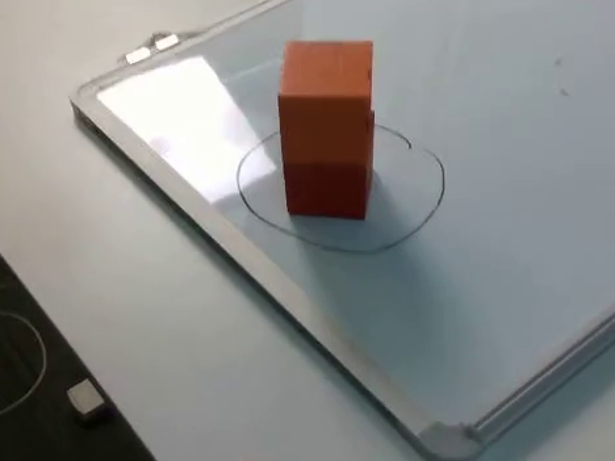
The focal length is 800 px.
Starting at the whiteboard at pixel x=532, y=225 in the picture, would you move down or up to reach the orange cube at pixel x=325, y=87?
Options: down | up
up
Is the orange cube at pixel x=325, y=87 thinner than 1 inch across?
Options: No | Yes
No
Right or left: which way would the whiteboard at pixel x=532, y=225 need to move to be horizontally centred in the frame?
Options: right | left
left
